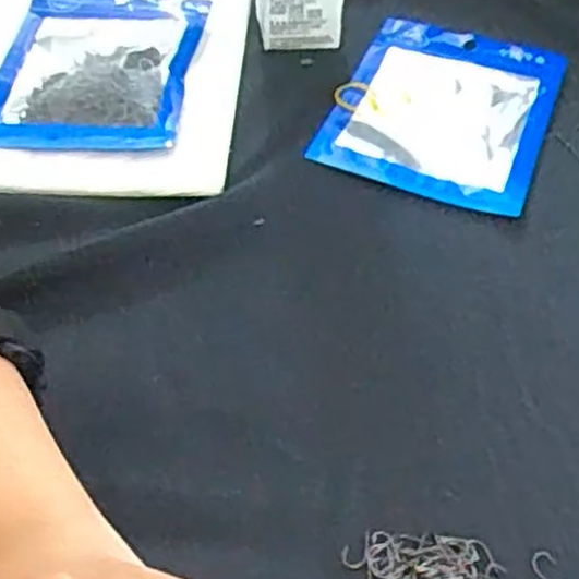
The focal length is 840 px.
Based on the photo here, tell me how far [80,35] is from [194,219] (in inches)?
5.97

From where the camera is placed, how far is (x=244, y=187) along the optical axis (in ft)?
1.205

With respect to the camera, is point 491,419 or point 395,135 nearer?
point 491,419

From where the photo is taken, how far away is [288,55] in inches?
17.56

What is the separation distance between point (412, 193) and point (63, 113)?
0.169 metres

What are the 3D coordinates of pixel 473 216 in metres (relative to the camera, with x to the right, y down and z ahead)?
(0.079, -0.031, 0.363)

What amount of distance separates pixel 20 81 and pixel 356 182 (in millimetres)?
177

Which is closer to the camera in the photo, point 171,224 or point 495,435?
point 495,435

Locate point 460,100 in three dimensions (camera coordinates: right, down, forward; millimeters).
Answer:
(83, -92, 412)

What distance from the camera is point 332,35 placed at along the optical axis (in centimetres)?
44.3

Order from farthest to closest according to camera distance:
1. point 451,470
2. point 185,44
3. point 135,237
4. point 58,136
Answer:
point 185,44, point 58,136, point 135,237, point 451,470

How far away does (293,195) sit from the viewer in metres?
0.367

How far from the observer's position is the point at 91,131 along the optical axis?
1.259ft

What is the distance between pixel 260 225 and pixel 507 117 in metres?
0.135

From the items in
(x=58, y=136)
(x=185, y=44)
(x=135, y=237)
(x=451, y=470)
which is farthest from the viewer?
(x=185, y=44)

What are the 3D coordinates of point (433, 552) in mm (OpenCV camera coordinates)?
(45, 82, 265)

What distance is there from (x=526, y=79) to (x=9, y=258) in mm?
263

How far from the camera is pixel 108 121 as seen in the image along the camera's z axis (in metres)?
0.392

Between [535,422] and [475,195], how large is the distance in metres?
0.115

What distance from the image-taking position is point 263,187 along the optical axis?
36.9 centimetres

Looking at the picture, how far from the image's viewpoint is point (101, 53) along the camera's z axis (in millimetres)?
428

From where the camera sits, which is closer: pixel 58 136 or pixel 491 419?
pixel 491 419

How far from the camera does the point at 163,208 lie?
1.168 ft
